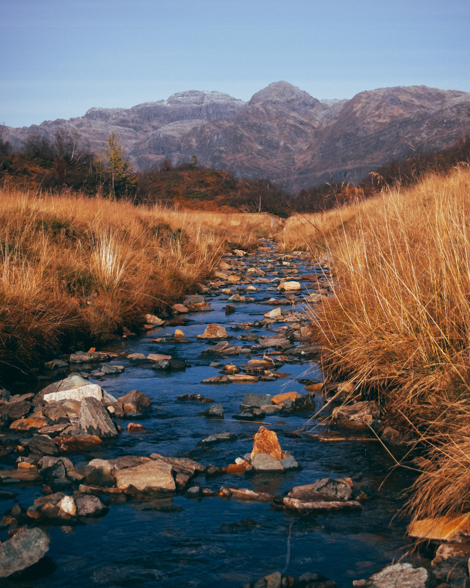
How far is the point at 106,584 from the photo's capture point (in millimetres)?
2274

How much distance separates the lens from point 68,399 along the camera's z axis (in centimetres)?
434

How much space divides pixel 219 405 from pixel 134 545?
1.84 metres

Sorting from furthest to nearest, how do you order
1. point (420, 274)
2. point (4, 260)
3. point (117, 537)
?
point (4, 260) > point (420, 274) > point (117, 537)

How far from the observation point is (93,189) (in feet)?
67.0

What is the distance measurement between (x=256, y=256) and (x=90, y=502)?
15.8 m

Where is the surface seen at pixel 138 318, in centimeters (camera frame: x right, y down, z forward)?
(-134, 33, 747)

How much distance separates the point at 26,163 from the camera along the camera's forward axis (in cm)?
2442

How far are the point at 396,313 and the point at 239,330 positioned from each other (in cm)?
336

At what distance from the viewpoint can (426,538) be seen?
2.45m

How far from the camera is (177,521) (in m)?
2.77

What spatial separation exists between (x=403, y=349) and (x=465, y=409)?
105 centimetres

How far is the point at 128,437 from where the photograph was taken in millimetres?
3819

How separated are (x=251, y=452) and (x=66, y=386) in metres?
1.81

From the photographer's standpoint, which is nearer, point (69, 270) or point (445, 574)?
point (445, 574)

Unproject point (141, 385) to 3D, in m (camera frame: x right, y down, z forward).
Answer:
(-0.86, 0.84, 5.01)

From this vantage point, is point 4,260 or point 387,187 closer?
point 387,187

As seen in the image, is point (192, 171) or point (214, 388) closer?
point (214, 388)

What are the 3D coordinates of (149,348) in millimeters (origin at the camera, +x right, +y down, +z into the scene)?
(-1011, 640, 6412)

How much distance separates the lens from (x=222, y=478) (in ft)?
10.7

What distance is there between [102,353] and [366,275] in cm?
301

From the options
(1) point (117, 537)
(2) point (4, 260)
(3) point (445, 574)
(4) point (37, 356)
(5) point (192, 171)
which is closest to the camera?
(3) point (445, 574)

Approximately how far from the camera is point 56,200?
465 inches
